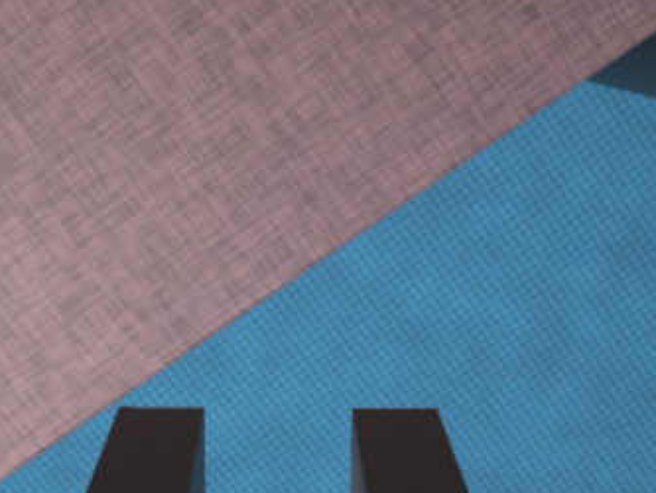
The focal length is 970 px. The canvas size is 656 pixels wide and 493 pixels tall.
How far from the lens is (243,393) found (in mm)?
1054

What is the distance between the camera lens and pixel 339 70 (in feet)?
1.11

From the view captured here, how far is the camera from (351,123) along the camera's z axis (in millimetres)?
343

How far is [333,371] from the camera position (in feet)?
3.46

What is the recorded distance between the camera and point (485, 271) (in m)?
1.03
